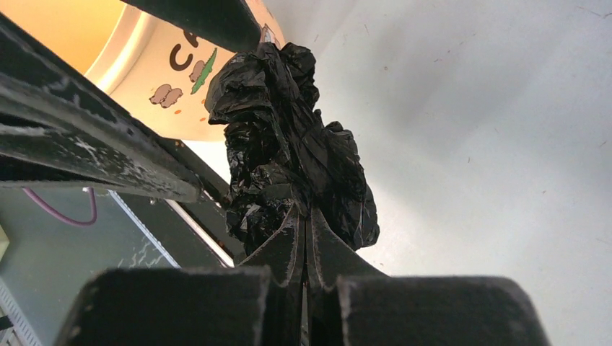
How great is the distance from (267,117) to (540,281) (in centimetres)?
32.8

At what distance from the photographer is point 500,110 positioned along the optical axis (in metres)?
0.33

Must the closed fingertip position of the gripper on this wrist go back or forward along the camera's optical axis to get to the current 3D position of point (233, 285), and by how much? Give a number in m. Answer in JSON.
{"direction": "back", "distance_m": 0.117}

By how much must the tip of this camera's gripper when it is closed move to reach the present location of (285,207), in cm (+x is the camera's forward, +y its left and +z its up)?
(-0.1, 0.9, 0.0)

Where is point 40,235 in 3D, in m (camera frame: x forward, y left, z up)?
(0.610, 0.532, -0.123)

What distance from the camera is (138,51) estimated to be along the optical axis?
0.21m

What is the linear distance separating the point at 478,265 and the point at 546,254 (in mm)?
64

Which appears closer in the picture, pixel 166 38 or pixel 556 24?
pixel 166 38

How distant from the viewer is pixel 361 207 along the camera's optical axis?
0.15 meters

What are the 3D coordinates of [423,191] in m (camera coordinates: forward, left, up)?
(0.355, -0.132, -0.021)

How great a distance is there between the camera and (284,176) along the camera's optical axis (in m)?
0.14

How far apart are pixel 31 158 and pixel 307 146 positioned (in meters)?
0.10

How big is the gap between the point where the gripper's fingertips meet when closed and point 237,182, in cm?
4.3

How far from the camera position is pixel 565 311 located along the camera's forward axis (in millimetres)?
301

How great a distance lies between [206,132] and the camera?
36.6 cm

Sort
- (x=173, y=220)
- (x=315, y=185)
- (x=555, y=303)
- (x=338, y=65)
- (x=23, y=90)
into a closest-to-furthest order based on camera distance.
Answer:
1. (x=23, y=90)
2. (x=315, y=185)
3. (x=555, y=303)
4. (x=338, y=65)
5. (x=173, y=220)

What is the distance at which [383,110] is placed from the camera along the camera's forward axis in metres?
0.38

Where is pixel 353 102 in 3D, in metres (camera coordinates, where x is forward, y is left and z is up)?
(0.391, -0.056, 0.089)

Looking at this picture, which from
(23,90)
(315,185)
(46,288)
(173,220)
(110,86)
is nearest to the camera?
(23,90)

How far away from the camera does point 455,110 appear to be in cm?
34.7

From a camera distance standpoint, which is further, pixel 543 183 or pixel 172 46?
pixel 543 183

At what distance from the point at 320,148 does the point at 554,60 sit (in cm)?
31.6

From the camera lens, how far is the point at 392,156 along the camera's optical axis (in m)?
0.37

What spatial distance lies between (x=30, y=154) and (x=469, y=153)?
359 millimetres

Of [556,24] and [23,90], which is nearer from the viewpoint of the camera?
[23,90]

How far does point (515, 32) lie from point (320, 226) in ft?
1.16

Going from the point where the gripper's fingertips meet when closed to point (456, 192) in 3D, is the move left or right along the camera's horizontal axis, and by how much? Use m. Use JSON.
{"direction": "right", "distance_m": 0.165}
